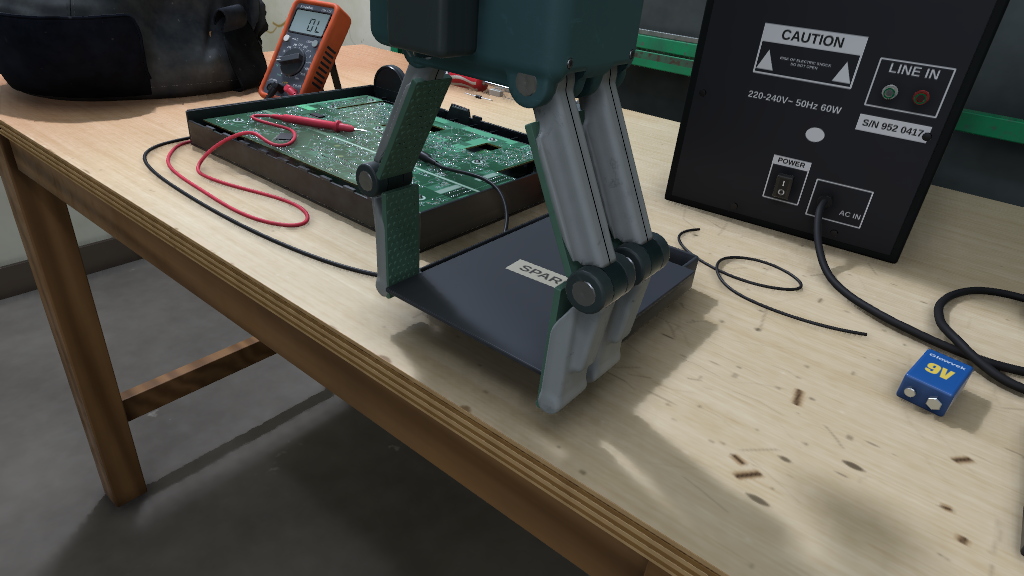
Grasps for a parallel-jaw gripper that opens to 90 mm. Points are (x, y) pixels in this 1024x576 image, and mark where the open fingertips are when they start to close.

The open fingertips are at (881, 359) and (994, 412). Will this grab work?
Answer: Yes

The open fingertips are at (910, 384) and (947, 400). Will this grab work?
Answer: No

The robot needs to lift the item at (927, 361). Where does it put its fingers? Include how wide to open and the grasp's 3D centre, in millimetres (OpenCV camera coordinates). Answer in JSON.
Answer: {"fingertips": [[889, 369], [976, 410]], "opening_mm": 48, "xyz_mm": [252, 61, 376]}

